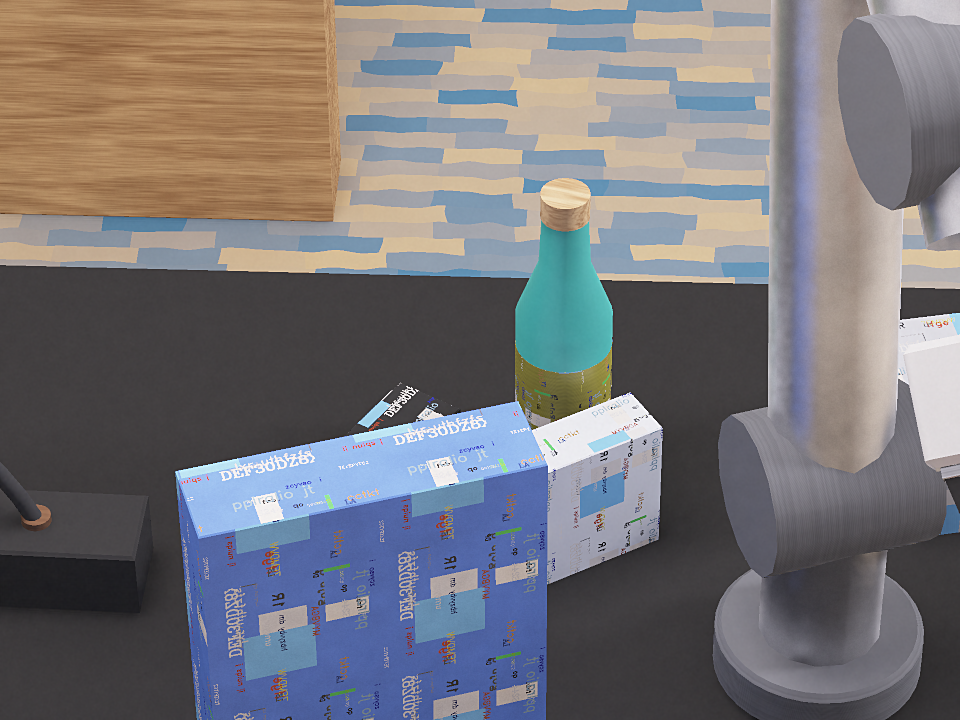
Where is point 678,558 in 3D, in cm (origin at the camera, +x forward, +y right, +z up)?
(218.9, 12.4, -12.4)

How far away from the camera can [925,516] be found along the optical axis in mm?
1992

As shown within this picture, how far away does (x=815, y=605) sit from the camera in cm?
203.7

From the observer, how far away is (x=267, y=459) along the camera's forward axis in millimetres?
1820

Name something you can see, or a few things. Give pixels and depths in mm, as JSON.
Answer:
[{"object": "bottle", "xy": [563, 315], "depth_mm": 2126}]

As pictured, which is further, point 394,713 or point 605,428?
point 605,428

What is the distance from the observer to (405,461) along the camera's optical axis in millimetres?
1818

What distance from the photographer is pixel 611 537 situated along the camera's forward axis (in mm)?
2176

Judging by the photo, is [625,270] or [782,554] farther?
[625,270]

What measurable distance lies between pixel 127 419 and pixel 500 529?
1.698ft

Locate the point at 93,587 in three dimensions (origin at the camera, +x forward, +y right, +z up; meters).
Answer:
(2.142, -0.236, -0.139)

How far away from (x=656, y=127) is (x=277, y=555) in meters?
1.854

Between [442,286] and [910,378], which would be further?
[442,286]

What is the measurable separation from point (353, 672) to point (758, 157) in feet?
5.792

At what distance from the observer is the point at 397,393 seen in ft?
7.384

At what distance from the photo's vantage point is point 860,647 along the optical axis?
206.9 cm

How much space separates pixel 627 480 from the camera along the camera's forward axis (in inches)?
84.70

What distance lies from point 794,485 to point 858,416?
54 mm
